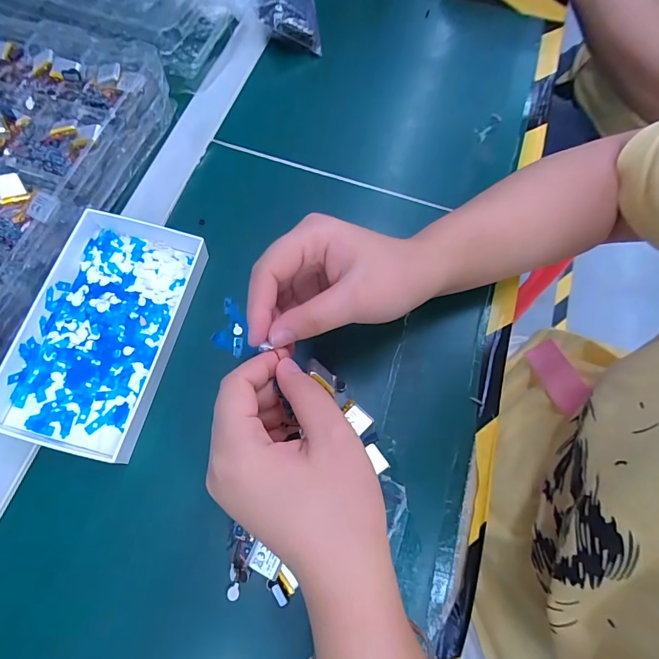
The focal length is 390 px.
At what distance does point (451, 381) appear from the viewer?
0.308m

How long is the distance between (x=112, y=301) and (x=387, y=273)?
0.703 feet

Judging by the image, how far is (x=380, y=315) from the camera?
228mm

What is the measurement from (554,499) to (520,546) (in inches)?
2.58

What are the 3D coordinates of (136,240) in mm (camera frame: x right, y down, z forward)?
(-161, -74, 309)

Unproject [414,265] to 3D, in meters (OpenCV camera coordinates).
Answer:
(0.047, -0.036, 0.229)

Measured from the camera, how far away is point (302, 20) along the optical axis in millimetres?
403

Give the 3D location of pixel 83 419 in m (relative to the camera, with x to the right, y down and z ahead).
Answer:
(-0.176, 0.065, 0.260)

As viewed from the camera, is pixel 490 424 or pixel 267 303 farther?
pixel 490 424

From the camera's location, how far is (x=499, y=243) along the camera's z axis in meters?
0.273

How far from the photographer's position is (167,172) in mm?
344

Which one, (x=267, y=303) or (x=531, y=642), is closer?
(x=267, y=303)

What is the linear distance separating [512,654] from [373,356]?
0.994ft

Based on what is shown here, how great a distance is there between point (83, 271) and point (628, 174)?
0.404m

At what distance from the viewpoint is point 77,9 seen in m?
0.362

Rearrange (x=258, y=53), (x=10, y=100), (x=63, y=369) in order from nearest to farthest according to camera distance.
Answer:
(x=63, y=369) < (x=10, y=100) < (x=258, y=53)

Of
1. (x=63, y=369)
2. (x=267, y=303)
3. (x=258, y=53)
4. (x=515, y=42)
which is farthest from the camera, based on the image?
(x=515, y=42)

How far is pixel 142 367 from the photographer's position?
0.278m

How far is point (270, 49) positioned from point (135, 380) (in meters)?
0.365

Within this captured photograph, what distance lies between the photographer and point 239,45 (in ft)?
1.325

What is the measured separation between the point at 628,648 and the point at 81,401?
364 millimetres

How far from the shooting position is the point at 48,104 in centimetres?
31.0
